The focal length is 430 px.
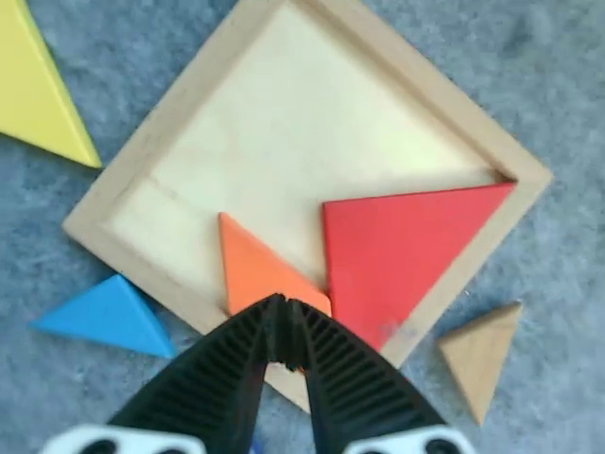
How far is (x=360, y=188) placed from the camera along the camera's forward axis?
154 millimetres

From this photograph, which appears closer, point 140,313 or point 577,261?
point 140,313

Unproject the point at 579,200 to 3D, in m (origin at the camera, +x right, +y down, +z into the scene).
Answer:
(0.101, -0.010, 0.163)

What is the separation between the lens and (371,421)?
3.18 inches

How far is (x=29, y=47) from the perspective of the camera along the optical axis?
0.132 meters

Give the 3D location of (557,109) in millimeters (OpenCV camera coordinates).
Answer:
(91, -44, 159)

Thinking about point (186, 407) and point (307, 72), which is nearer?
point (186, 407)

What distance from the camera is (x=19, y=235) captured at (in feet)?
0.477

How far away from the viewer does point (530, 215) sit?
162 millimetres

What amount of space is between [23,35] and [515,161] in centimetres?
16.7

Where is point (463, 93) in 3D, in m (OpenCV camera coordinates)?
(0.052, -0.047, 0.149)

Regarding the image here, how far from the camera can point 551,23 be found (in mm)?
157

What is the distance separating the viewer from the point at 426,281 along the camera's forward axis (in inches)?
5.93

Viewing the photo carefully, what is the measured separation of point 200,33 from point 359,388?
0.408ft

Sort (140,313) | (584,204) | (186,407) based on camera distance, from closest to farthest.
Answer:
(186,407) < (140,313) < (584,204)

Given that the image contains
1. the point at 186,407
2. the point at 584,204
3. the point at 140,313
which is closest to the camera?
the point at 186,407

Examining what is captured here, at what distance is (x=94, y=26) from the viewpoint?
14.2cm

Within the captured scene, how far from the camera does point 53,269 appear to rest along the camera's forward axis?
0.147m

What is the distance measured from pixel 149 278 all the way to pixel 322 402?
0.272 ft

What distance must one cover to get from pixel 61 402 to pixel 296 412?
0.083 metres

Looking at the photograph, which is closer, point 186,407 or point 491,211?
point 186,407

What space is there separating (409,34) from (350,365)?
11.8cm

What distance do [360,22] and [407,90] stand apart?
2.8 centimetres
